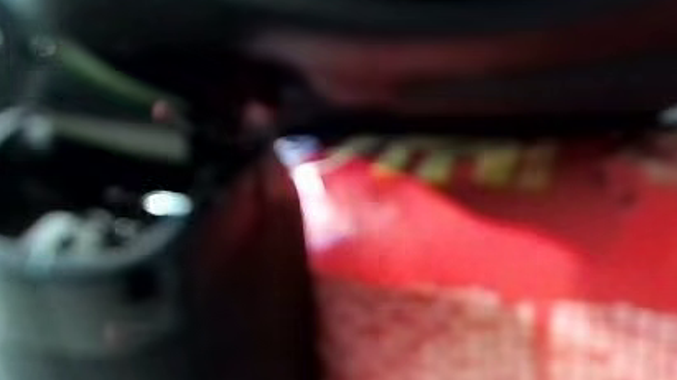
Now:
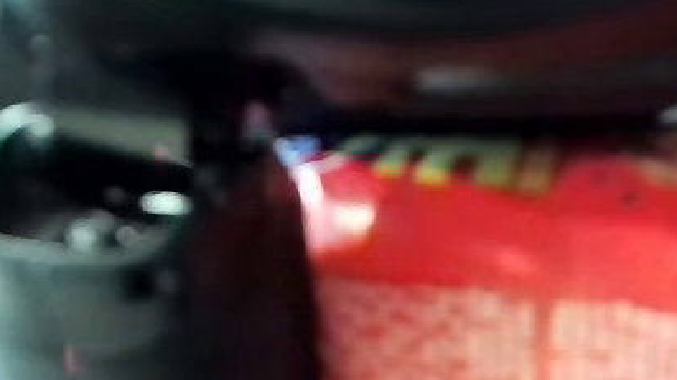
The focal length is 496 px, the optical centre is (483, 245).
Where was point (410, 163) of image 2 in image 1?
moved
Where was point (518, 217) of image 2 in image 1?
moved
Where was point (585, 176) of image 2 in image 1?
moved
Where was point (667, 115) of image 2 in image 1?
on the gripper
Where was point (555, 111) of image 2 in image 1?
on the gripper
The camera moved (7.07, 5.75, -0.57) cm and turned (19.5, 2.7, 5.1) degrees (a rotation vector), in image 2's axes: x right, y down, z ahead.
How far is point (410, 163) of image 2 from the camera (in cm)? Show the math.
Same point in image 1: it moved, so can't triangulate
Estimated depth ≈ 7.3 cm
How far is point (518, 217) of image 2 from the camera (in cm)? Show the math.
Same point in image 1: it moved, so can't triangulate
Estimated depth ≈ 7.0 cm
